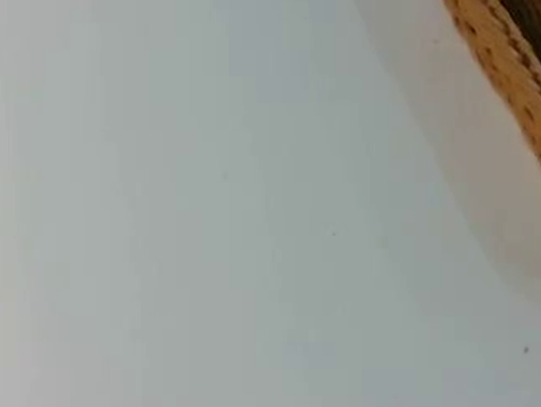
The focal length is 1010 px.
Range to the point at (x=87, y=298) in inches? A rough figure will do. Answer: 19 in
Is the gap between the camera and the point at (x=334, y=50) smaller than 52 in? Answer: Yes
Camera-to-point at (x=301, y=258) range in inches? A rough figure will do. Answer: 20 in
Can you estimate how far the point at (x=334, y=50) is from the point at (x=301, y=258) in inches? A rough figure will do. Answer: 6 in
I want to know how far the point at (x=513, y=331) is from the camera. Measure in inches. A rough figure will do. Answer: 19 in
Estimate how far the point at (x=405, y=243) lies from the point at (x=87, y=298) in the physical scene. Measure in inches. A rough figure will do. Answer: 6 in
